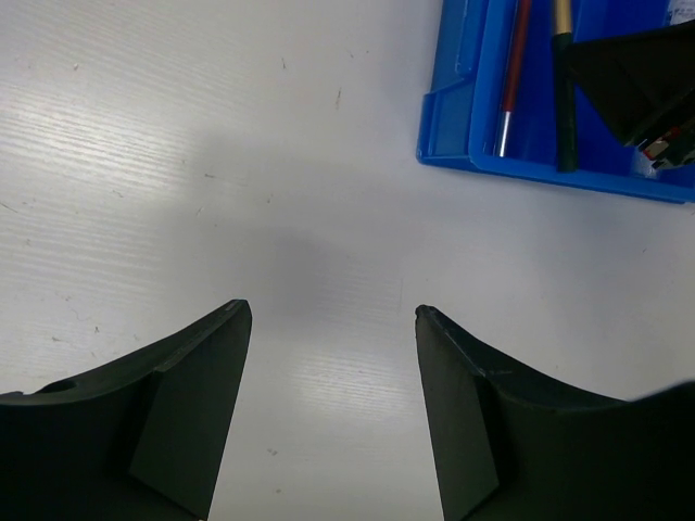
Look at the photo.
Prompt: Along the direction of approach, how far does the dark pencil at [566, 111] lie ahead of the tips? Answer in a sentence.
Response: I'd say 17.2 centimeters.

Prompt: How far left or right of the fingertips is the dark pencil at [566, 111]? Answer in a sentence.
Response: I'd say 14.7 centimeters right.

Prompt: From the camera, how far is the blue tray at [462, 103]? Tell me briefly.
Response: Depth: 28.8 centimeters.

Prompt: To grab the blue tray, do I steer left or right? Tell me briefly.
Response: Hmm, right.

